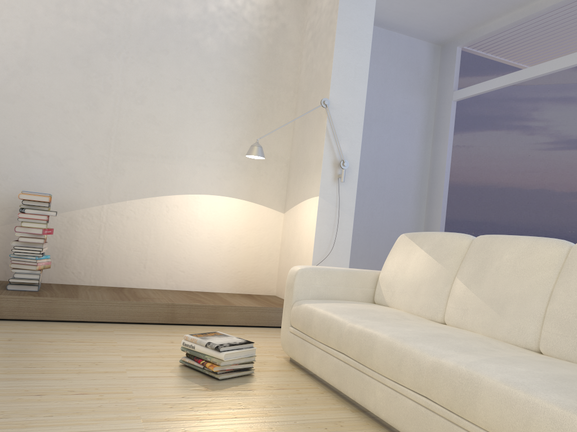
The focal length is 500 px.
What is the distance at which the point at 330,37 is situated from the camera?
4.24 metres

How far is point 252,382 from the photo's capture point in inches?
97.1

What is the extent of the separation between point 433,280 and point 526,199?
24.4 ft

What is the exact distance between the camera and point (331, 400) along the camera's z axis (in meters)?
2.33

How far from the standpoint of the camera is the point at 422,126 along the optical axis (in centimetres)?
683

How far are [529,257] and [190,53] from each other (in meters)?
3.32

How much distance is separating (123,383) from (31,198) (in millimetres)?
1869

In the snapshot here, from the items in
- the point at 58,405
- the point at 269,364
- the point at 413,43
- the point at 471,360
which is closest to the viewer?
the point at 471,360

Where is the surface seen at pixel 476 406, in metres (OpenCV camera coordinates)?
(0.59, 0.60, 1.57)

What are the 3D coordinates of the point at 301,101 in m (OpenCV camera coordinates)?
(0.12, -1.07, 4.67)

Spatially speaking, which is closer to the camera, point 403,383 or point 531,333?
point 403,383

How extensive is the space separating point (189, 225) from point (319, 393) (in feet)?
7.75

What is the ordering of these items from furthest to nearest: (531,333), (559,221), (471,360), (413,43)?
(559,221), (413,43), (531,333), (471,360)

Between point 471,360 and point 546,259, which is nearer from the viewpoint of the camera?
point 471,360

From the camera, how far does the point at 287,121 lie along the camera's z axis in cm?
476

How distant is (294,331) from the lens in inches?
114

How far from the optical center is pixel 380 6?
5.97m

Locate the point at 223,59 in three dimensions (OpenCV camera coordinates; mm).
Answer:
(-583, -1417, 4513)

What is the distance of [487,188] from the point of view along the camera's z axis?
951 cm

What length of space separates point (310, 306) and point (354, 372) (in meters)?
0.57

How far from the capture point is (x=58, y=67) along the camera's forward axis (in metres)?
3.99

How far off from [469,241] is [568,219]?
736 centimetres

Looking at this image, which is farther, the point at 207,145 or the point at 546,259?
the point at 207,145
